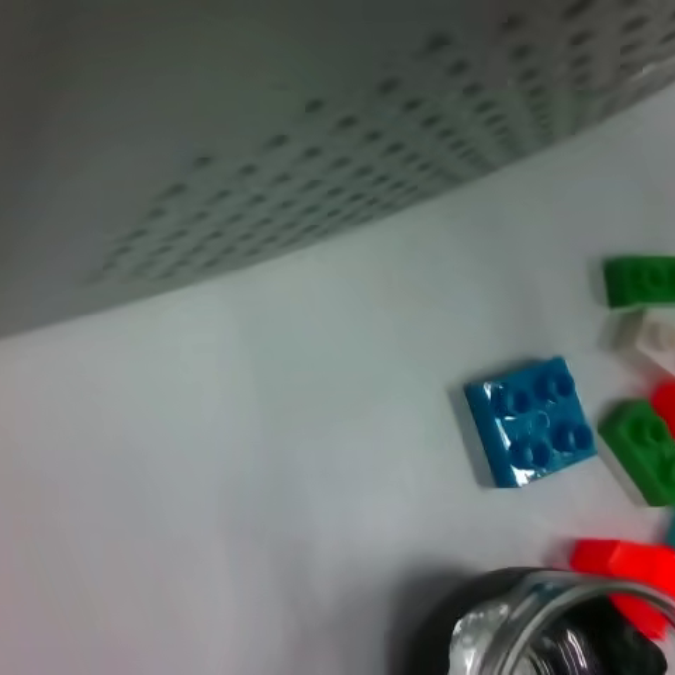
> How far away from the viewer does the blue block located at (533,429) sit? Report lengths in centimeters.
24.5 cm
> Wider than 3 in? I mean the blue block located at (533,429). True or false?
false
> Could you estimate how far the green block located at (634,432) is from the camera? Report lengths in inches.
10.3 in
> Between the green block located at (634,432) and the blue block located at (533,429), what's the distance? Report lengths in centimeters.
3.9 cm
